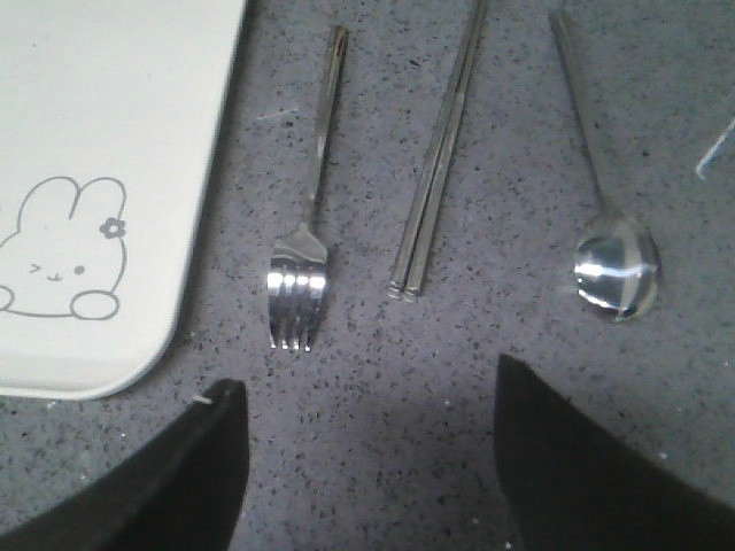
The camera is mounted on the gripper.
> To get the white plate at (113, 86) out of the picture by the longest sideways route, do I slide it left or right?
right
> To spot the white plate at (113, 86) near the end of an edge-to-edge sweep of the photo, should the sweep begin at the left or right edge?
right
